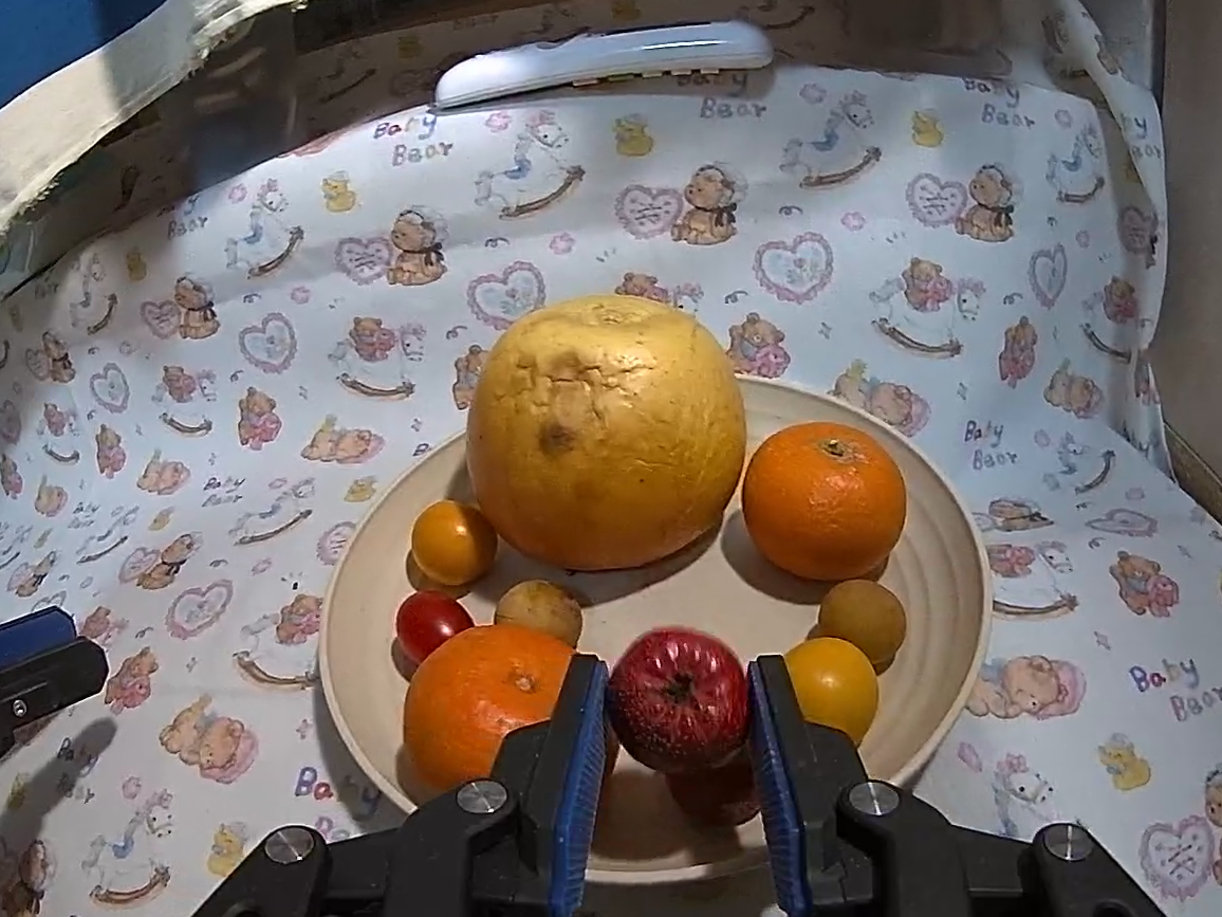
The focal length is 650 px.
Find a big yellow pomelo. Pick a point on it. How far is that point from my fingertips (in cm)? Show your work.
Where the fingertips would meet: at (683, 684), depth ≈ 12.9 cm
Big yellow pomelo: at (604, 425), depth ≈ 16.2 cm
Ahead = object depth - fingertip depth = 16.2 - 12.9 = 3.3 cm
Right of the fingertips ≈ -2.0 cm
Down from the fingertips ≈ -5.7 cm
Straight-line distance = sqrt(ahead^2 + right^2 + down^2) = sqrt(3.3^2 + (-2.0)^2 + (-5.7)^2) = 6.9 cm
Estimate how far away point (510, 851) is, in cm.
7.2
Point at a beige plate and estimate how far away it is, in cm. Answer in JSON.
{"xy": [716, 587], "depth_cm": 19.6}
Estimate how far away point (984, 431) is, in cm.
28.4
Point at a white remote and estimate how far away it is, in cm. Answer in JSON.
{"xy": [704, 48], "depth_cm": 20.3}
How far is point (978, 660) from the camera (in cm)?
13.9
